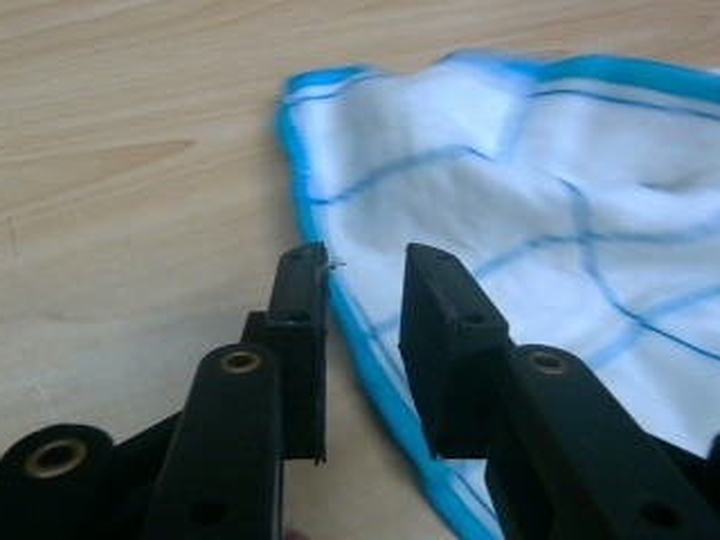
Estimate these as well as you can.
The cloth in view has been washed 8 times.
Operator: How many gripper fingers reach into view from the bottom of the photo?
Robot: Two fingers.
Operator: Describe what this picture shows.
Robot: A black two-fingered gripper is held over the edge of a white and blue cloth on a light wooden surface.
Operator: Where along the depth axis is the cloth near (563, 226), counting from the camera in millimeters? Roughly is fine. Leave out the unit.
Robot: 175
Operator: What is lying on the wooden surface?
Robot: A white cloth with blue lines and a blue border is lying on the wooden surface.
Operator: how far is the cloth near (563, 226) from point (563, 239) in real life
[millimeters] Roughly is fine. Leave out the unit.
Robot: 5
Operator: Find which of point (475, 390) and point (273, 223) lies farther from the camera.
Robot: point (273, 223)
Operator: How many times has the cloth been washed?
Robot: The cloth has been washed 8 times.
